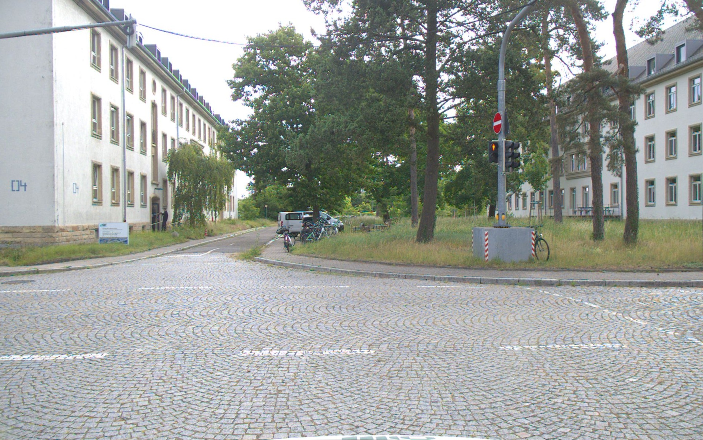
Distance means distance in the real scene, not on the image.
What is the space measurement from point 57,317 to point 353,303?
4666 millimetres

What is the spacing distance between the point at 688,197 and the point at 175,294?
43816 mm

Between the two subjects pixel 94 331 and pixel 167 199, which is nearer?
pixel 94 331

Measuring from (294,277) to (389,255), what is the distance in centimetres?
466

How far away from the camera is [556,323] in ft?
27.1

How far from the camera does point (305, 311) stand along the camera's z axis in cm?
946

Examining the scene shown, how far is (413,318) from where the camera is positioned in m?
8.61

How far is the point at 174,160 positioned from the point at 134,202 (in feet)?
23.4

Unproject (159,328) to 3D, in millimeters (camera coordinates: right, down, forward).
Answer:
(-2705, 1460, 8086)

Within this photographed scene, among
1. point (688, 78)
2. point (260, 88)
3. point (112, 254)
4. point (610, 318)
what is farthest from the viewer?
point (688, 78)

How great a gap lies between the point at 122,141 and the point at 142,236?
20.8ft

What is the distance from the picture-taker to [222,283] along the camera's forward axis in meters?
13.9

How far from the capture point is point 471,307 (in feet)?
31.9

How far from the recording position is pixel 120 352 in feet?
22.0

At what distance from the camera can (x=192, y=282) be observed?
14182mm

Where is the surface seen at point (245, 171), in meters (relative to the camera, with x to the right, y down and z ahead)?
(-6.63, -2.55, 34.99)

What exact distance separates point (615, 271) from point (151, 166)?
35305 millimetres

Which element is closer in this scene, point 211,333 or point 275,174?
point 211,333

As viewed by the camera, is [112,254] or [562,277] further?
[112,254]

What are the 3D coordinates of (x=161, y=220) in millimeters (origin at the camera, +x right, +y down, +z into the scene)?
(-13984, 299, 42277)

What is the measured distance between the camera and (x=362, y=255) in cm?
1990

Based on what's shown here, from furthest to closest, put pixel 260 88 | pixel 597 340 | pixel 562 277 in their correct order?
1. pixel 260 88
2. pixel 562 277
3. pixel 597 340

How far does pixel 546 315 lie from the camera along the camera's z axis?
894cm
